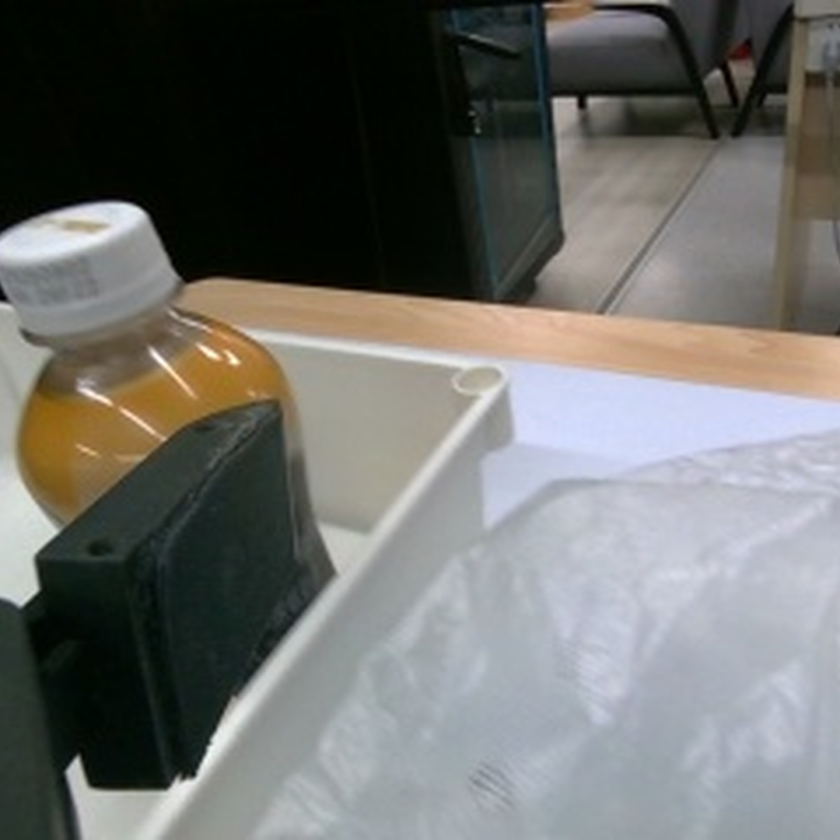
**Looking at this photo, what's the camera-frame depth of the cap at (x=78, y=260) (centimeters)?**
14.2 cm

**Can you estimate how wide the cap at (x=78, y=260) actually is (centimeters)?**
2.9 cm

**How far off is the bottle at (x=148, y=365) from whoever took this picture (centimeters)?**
15.7 cm

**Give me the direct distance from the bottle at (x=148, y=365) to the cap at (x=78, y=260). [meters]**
0.025 m

